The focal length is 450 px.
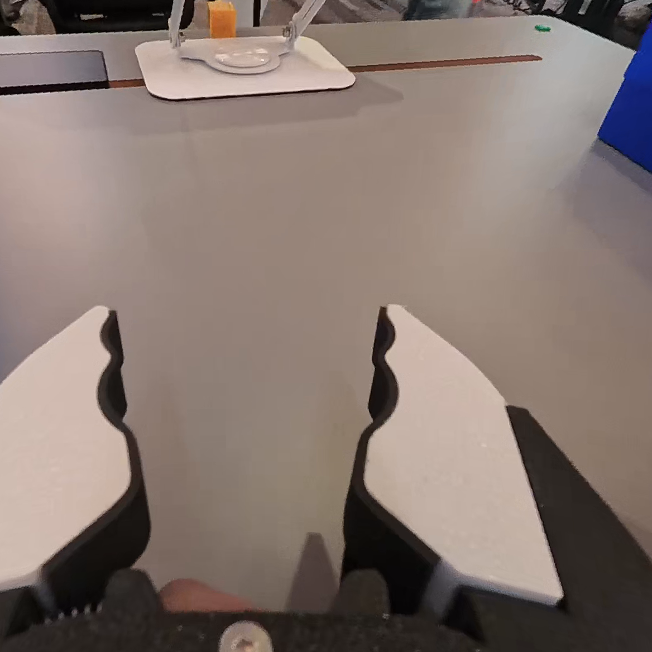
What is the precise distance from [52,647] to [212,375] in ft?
0.600

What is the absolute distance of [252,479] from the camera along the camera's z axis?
0.629 feet

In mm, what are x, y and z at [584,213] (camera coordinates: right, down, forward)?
(189, -85, 387)

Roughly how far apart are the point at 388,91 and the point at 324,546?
48.0 centimetres

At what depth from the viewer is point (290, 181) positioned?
362mm

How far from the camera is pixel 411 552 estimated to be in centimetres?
6.6

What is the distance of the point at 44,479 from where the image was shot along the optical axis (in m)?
0.065

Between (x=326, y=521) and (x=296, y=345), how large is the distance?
0.094 m

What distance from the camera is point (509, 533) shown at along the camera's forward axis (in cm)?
7.0

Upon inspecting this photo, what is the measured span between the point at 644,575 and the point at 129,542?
7.3cm

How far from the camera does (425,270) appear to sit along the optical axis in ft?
1.015

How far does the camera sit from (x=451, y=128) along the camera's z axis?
0.466 meters

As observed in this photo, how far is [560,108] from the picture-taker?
531 mm

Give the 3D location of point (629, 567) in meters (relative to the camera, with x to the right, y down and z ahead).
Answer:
(0.040, 0.033, 0.068)

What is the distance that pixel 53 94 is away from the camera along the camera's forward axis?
0.410 meters

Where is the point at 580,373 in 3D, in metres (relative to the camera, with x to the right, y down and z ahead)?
(0.131, 0.026, 0.269)

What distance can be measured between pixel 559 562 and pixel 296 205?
0.304 metres
